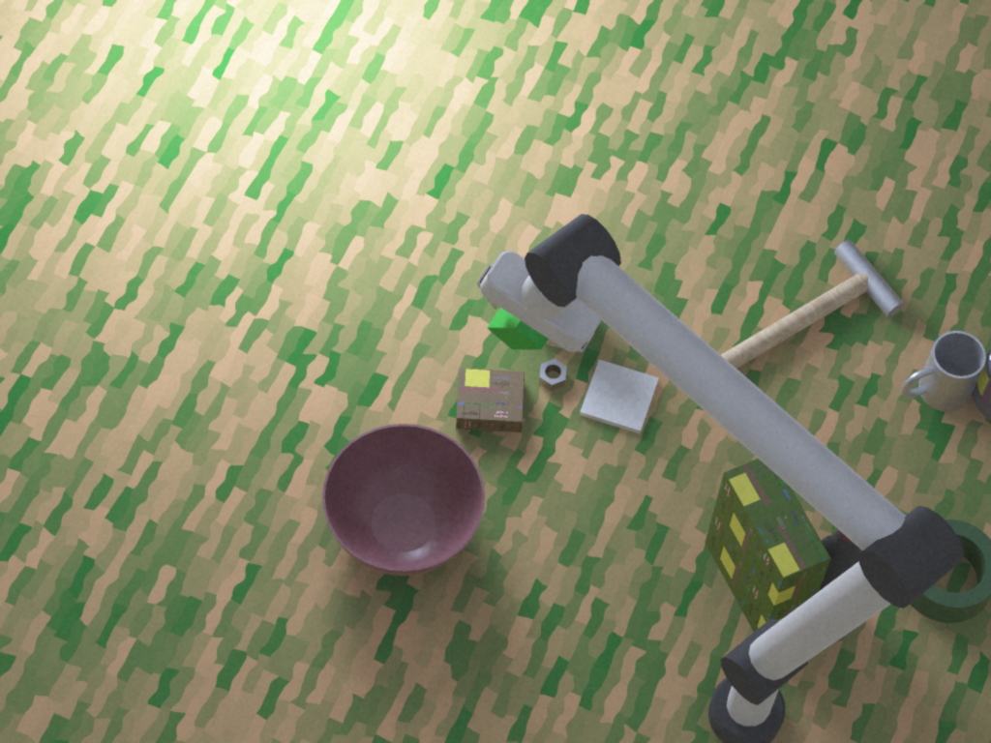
In this image, the depth of the box at (490, 400) is roughly 10.2 feet.
The z-distance from the camera to pixel (251, 706) is 9.6 feet.
From where the picture was taken, the bowl at (404, 498) is about 10.0 feet away.
From the camera's viewpoint, the closer of pixel (334, 231) and pixel (822, 610) is pixel (822, 610).
The range from the camera to the mug at (948, 371) is 10.4 feet.
The image puts pixel (659, 88) at a depth of 11.0 feet.
